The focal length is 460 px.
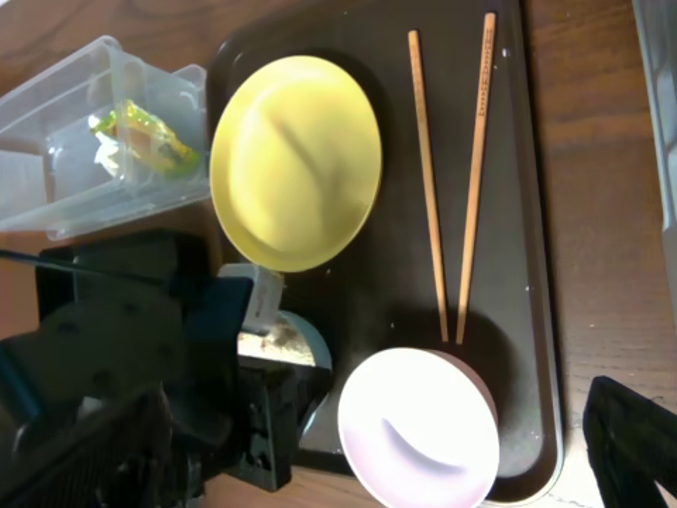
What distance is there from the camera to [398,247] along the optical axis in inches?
14.30

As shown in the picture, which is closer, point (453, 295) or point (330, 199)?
point (453, 295)

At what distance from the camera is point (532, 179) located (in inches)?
12.05

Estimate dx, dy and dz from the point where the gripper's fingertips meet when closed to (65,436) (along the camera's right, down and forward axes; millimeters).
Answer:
(-45, -8, -27)

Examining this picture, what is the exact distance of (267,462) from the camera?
0.887 feet

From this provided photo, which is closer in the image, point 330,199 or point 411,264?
point 411,264

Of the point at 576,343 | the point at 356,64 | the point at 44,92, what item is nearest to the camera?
the point at 576,343

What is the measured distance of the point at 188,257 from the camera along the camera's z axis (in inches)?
18.19

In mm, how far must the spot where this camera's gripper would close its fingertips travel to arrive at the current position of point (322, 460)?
347

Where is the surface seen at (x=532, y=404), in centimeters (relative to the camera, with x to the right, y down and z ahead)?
(13.6, 10.5, 31.1)

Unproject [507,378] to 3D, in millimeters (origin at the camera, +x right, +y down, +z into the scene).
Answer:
(121, 89, 320)

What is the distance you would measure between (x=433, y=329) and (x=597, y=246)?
0.130m

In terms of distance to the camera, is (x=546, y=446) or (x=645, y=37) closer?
(x=645, y=37)

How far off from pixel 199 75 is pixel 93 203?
16.4cm

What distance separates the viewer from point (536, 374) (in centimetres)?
30.9

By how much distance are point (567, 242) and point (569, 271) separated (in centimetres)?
2.0

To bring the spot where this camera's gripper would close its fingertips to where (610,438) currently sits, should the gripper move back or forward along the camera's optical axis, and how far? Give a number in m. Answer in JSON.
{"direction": "back", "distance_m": 0.024}

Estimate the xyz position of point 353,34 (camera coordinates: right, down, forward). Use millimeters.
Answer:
(13, -183, 379)

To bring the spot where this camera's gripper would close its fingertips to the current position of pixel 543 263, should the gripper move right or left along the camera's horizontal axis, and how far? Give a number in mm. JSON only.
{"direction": "right", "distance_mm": 134}

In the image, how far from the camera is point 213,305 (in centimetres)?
28.7

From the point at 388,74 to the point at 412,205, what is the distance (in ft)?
0.353

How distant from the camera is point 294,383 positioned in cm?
27.9

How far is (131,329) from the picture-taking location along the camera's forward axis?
0.201 metres

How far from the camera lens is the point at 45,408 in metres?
0.161

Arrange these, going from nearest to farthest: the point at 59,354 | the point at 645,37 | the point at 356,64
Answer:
the point at 59,354 < the point at 645,37 < the point at 356,64

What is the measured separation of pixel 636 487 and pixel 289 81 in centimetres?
39.8

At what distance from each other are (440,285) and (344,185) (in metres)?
0.118
